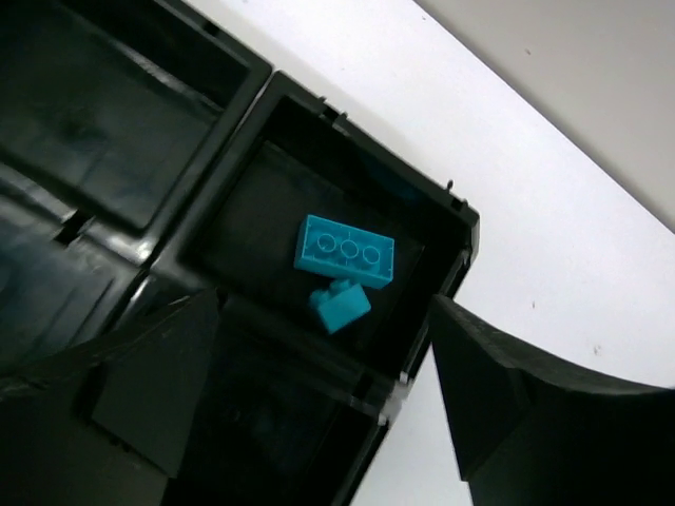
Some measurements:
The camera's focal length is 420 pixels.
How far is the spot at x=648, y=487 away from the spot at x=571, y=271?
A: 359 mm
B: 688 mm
A
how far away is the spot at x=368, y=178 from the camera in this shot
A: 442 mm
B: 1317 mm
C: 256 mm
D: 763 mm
C
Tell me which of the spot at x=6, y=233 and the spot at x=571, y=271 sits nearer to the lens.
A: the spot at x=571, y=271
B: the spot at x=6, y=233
B
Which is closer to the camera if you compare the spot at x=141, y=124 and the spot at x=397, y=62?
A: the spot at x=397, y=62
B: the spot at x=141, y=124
B
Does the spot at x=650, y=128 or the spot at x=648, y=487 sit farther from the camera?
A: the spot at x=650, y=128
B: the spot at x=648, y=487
A
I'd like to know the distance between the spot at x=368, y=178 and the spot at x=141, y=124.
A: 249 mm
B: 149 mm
B
